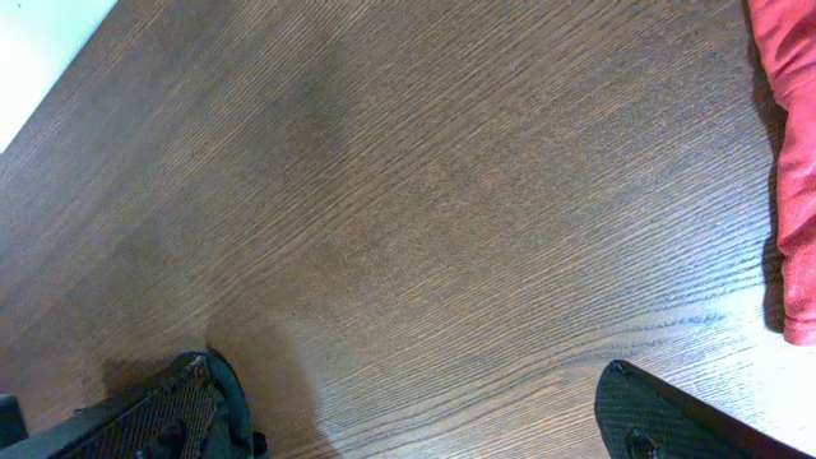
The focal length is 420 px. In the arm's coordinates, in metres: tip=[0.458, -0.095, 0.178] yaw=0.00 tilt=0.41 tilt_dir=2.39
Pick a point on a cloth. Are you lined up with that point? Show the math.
Cloth: at (788, 33)
Spot straight below the gripper: (492, 240)
Error right in the image ≈ 0.138 m
Error up in the image ≈ 0.112 m
Image right, in the arm's axes = (cos(yaw), sin(yaw)) = (cos(0.00), sin(0.00)) = (1.000, 0.000)
Image up, in the arm's axes = (-sin(yaw), cos(yaw)) = (0.000, 1.000)
Move = error right × image right + error up × image up = 0.138 × (1.000, 0.000) + 0.112 × (0.000, 1.000) = (0.138, 0.112) m
Goal = tip + move = (0.458, -0.095) + (0.138, 0.112) = (0.596, 0.017) m
Distance to move = √(0.138² + 0.112²) = 0.178 m
Lined up (within 0.02 m)? 0.178 ≥ 0.02, so no
